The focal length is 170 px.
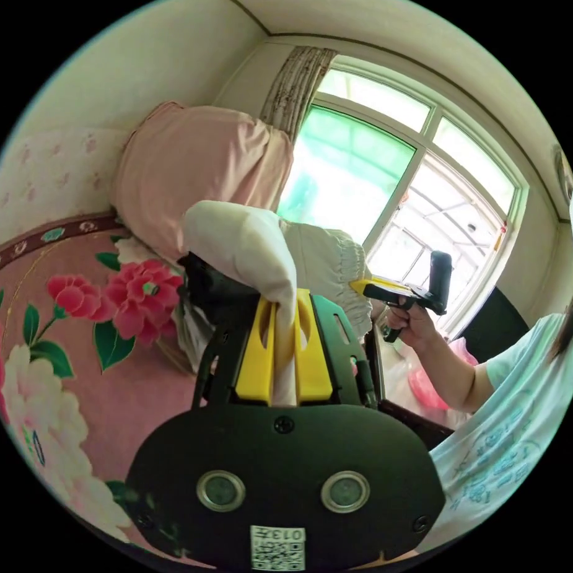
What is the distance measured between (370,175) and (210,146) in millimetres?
1055

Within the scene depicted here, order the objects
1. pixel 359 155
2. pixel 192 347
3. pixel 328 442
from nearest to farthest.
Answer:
1. pixel 328 442
2. pixel 192 347
3. pixel 359 155

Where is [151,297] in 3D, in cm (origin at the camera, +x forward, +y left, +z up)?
(55.9, 52.5, -3.8)

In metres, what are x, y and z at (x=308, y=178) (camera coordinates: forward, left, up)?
(1.149, -0.165, 0.795)

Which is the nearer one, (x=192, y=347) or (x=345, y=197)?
(x=192, y=347)

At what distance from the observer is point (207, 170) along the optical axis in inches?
27.11

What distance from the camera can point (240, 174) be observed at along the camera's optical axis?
0.793 m

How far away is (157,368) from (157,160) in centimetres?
100.6

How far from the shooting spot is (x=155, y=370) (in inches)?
15.03

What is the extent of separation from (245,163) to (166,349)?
906 millimetres

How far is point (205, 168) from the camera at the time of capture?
682 mm

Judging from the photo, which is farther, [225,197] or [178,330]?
[225,197]

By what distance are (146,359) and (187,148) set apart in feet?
3.114

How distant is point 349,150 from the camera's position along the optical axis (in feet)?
3.187

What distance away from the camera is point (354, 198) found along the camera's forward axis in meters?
1.141

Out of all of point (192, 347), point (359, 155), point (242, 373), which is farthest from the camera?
point (359, 155)

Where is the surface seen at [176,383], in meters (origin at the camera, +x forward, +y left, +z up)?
(0.387, 0.311, -0.272)

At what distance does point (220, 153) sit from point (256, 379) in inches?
37.25

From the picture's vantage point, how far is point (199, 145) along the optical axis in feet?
2.079

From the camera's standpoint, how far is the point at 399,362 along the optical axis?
2.275ft

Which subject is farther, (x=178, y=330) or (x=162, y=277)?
(x=162, y=277)

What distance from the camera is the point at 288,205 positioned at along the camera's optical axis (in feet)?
4.297

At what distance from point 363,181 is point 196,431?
4.722 ft
